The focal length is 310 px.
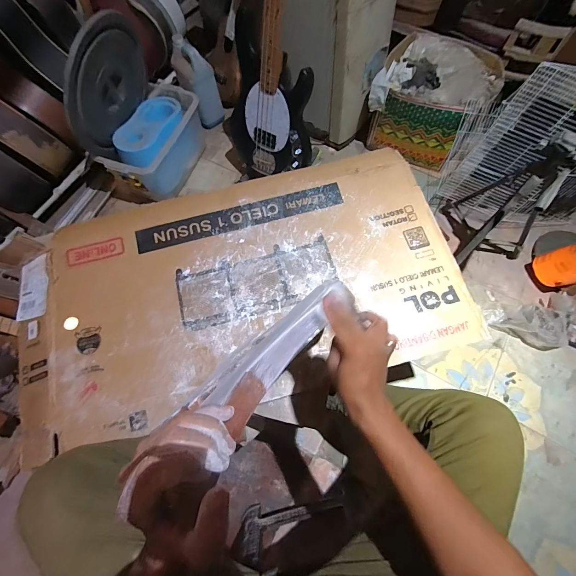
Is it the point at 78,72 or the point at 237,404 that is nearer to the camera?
the point at 237,404

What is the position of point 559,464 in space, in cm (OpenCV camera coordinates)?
(81.0, 52.7, 94.0)

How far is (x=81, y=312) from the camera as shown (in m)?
0.710

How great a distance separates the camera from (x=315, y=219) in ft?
2.516

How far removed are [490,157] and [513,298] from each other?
490 millimetres

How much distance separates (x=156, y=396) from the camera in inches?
25.26

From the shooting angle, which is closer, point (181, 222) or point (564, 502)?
point (181, 222)

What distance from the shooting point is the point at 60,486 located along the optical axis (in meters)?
0.433

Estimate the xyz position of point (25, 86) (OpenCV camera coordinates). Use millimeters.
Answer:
(-855, -657, 1026)

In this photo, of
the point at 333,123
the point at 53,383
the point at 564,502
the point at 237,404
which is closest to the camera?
the point at 237,404

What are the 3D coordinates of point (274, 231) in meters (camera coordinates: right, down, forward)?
(-0.032, -0.136, 0.760)

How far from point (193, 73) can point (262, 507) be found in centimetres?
151.6

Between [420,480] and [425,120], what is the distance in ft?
3.914

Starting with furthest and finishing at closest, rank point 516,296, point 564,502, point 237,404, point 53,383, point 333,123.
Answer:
1. point 333,123
2. point 516,296
3. point 564,502
4. point 53,383
5. point 237,404

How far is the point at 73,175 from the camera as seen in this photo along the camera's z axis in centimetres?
127.2

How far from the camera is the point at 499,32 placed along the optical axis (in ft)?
3.737

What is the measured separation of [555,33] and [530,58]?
0.082m

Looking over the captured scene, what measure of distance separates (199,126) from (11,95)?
593 mm

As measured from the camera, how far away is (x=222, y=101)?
1.362 meters

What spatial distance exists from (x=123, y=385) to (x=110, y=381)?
0.110ft

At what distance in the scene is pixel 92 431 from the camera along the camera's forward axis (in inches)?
24.51

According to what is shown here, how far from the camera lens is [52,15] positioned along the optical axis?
1019mm

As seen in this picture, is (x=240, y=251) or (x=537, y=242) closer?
(x=240, y=251)
